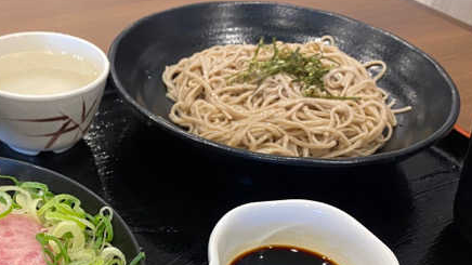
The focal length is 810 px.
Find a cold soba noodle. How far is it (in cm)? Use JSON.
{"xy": [284, 100], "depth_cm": 52.9}
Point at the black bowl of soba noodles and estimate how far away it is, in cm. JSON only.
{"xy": [282, 85], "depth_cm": 53.8}
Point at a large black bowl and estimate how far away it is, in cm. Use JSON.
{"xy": [288, 27], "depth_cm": 59.2}
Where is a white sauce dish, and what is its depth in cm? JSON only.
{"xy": [309, 238], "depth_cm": 41.6}
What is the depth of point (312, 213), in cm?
41.1
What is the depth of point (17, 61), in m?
0.504
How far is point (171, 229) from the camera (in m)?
0.449
